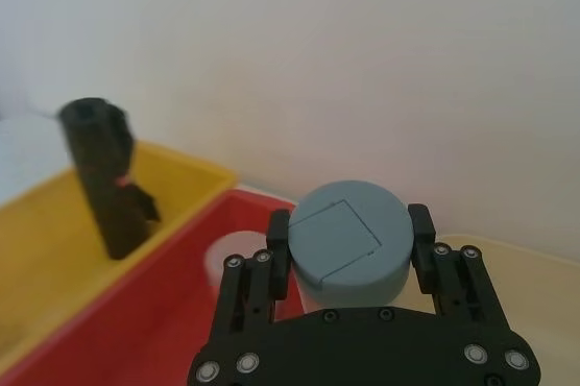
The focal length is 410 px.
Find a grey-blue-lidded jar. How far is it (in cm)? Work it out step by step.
Pixel: (351, 228)
Opposite edges: (289, 244), (412, 244)
Size in pixels = 412 - 289 = 123 px
Physical size ≈ 4.6 cm
Depth = focal length * physical size / size in pixels = 410 * 4.6 / 123 = 15.3 cm
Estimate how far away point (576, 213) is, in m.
0.35
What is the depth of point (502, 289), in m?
0.33
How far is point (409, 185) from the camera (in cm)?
41.3
